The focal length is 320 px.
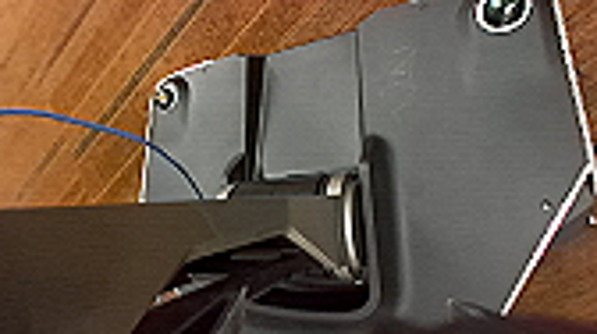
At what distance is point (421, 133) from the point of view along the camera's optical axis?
39.9 cm

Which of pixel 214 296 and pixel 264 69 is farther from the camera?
pixel 264 69

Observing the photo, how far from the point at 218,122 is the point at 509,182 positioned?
1.403 feet

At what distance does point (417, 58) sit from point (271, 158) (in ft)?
0.851

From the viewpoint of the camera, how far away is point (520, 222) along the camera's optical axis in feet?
1.136

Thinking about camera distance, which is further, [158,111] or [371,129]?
[158,111]

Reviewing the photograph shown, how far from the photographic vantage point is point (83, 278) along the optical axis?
0.120m

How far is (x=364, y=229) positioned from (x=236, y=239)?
18.8cm

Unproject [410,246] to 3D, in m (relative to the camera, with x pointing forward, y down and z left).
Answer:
(0.376, 0.094, -0.132)

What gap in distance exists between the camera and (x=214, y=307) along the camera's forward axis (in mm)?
170

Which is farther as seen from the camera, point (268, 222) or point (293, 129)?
point (293, 129)

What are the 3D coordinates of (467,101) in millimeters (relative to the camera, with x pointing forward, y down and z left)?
(388, -80, -205)

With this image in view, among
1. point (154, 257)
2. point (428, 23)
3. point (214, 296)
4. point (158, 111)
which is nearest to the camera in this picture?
point (154, 257)

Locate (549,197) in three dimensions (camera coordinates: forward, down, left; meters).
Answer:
(0.339, 0.032, -0.266)

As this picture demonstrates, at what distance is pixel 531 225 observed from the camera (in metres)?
0.341

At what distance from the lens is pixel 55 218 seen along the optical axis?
0.117 m

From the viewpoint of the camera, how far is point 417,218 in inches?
14.97

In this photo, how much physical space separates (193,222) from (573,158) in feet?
1.259

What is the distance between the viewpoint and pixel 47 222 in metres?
0.115

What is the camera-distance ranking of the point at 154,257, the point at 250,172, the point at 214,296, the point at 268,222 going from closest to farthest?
the point at 154,257 → the point at 214,296 → the point at 268,222 → the point at 250,172

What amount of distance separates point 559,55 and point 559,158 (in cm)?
11.6

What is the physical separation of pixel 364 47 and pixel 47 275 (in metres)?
0.435

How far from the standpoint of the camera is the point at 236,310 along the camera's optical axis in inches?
5.24
